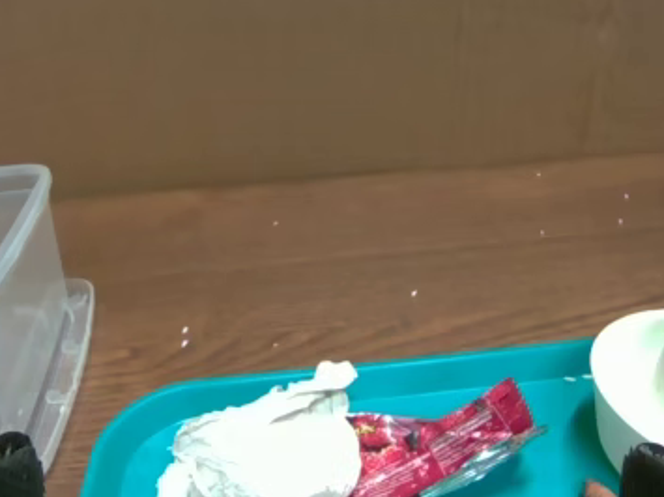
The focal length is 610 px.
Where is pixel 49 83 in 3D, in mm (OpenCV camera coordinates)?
(-255, -149, 547)

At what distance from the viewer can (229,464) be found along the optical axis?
0.827 feet

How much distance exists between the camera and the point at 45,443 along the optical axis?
31.6 cm

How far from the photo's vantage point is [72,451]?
0.317 m

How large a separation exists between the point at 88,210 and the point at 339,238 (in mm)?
246

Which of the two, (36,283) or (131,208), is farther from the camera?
(131,208)

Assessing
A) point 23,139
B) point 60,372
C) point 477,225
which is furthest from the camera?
point 23,139

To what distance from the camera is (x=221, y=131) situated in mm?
588

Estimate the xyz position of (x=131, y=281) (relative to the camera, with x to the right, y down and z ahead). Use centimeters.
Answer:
(-15.2, 2.5, 46.3)

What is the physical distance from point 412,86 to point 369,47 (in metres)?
0.057

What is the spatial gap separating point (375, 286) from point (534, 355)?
0.132m

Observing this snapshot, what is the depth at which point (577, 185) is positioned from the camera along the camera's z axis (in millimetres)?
583

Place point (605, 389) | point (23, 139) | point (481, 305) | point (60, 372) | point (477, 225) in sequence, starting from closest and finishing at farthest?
1. point (605, 389)
2. point (60, 372)
3. point (481, 305)
4. point (477, 225)
5. point (23, 139)

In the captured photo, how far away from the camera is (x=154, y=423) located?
0.322m

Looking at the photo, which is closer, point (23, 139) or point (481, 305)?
point (481, 305)

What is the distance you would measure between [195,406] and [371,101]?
362mm

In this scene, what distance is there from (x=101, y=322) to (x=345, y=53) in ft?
1.062

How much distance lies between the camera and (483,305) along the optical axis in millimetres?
420

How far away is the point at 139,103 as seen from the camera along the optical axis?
1.857 ft

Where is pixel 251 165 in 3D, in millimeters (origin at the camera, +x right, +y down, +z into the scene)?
(-80, -83, 607)

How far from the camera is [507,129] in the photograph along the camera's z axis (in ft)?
2.035

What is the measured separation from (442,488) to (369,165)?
40.2cm
